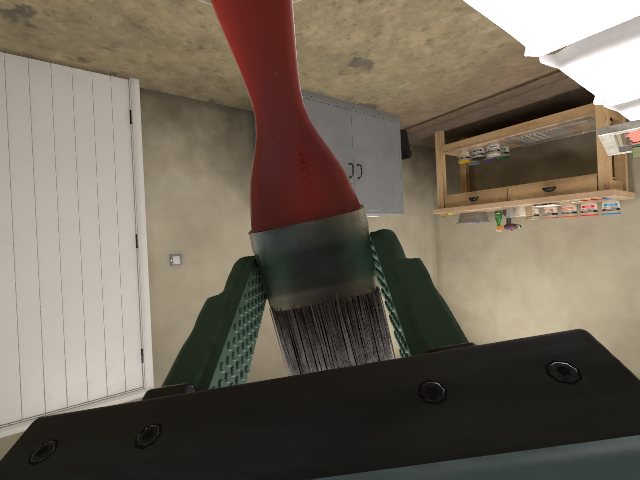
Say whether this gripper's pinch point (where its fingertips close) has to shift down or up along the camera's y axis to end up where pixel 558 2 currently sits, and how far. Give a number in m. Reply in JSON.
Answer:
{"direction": "up", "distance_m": 0.336}

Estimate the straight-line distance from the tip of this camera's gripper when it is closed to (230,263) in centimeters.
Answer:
258.2

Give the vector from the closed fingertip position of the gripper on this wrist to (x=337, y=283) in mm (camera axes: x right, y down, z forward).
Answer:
(9, 9, -8)

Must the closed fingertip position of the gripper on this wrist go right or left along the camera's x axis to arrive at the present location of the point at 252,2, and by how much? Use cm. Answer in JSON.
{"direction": "left", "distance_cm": 2.3}

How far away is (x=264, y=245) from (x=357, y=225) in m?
0.04

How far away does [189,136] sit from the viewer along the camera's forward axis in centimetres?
246.6

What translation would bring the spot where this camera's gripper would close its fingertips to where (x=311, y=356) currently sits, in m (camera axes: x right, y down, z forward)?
(-0.003, 0.044, 0.003)

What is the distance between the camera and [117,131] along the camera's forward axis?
2099 mm

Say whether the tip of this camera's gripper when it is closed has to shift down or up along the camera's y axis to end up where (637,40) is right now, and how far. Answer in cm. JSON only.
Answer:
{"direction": "up", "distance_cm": 34.7}

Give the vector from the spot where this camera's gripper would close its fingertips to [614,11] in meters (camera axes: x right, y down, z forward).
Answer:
(0.427, -0.341, 0.329)

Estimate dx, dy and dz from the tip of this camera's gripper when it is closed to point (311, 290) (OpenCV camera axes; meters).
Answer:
(-0.002, 0.012, -0.007)

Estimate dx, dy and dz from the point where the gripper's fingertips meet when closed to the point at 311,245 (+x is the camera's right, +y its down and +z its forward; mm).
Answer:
(-2, -8, -12)

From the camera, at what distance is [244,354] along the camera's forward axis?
113mm

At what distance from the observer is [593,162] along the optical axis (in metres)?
2.96

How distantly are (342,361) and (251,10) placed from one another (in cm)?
14.8

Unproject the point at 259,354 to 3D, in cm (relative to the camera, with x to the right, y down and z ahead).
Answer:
(-50.1, 94.9, 275.9)

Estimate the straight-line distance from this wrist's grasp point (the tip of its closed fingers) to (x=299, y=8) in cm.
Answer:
179.8

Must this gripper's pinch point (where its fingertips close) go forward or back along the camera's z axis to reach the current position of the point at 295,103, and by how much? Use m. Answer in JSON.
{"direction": "back", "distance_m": 0.023}

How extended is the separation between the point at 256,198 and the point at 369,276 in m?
0.06

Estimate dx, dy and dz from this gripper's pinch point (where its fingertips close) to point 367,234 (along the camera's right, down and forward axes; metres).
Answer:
(0.021, -0.012, -0.011)
